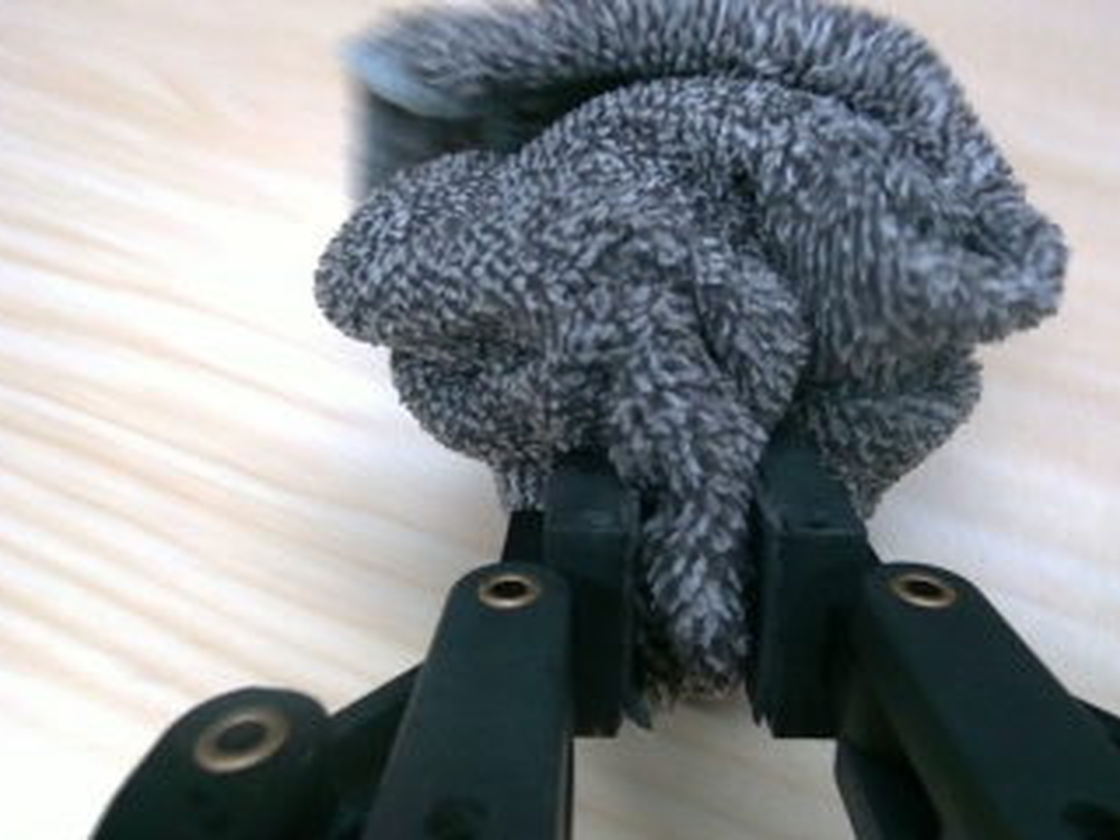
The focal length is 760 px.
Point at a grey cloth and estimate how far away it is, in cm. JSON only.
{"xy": [694, 239], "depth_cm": 8.0}
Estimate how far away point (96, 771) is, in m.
0.12
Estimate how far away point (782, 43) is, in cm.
8.5
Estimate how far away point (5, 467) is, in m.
0.15
